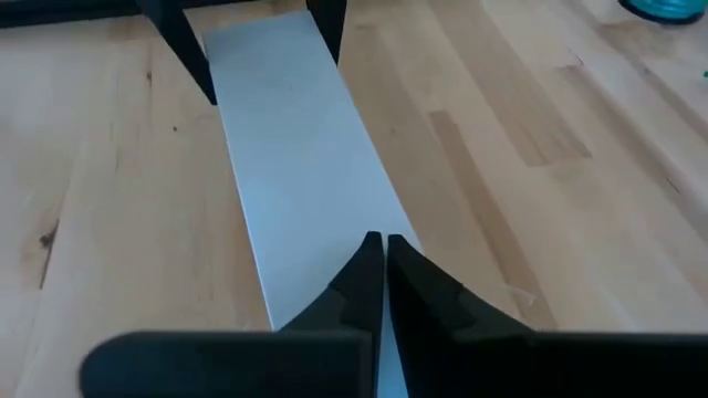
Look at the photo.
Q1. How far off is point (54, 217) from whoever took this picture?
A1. The depth is 21.0 cm.

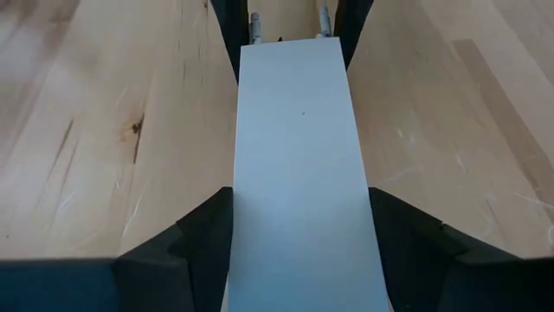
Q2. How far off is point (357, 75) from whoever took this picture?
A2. The depth is 18.8 cm.

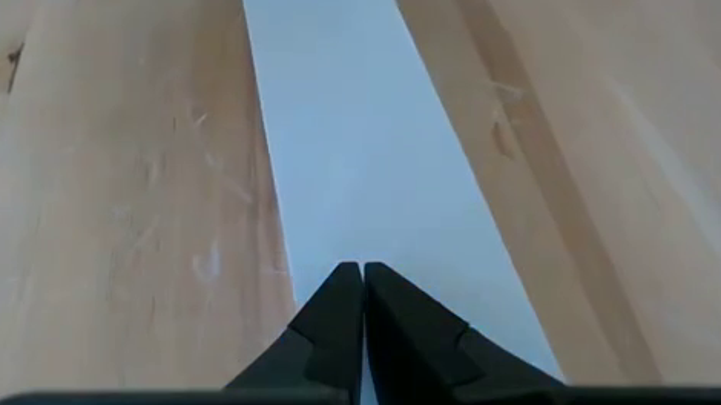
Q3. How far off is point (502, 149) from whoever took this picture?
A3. The depth is 19.5 cm.

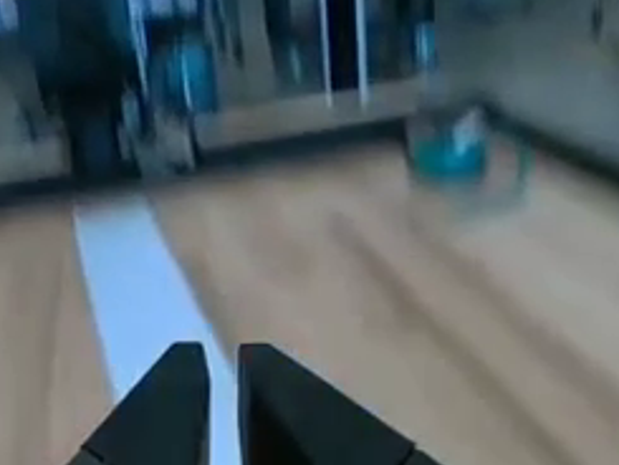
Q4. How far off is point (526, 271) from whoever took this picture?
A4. The depth is 52.6 cm.

